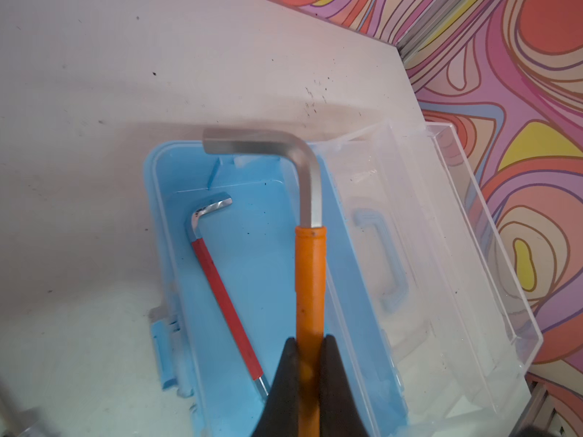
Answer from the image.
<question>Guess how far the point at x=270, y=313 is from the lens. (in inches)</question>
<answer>Approximately 9.7 in.</answer>
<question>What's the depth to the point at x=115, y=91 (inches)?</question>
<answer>Looks like 9.5 in.</answer>
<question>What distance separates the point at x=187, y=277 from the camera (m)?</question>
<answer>Estimated at 0.223 m.</answer>
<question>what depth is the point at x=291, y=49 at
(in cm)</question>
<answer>Close to 37.8 cm.</answer>
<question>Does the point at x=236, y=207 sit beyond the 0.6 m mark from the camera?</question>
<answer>nope</answer>
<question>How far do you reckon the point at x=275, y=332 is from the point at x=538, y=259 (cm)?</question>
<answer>Estimated: 51.5 cm.</answer>
